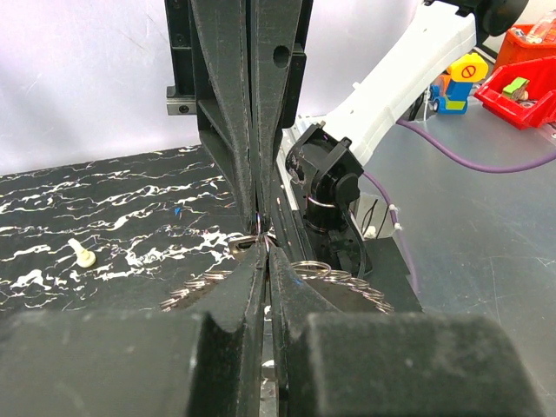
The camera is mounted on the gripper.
Q1. Which would the camera see as farther away: the spot at (x=60, y=168) or the spot at (x=493, y=272)?
A1. The spot at (x=60, y=168)

Q2. Verify: the spot at (x=474, y=304) has smaller depth from the camera than the spot at (x=77, y=102).
A2. Yes

Q3. Say the depth of the spot at (x=274, y=49).
A3. 0.151m

Q4. At what distance from the camera does the spot at (x=127, y=61) appear?
A4. 0.557m

Q5. What is the distance between the camera and the spot at (x=358, y=25)?
A5. 0.604m

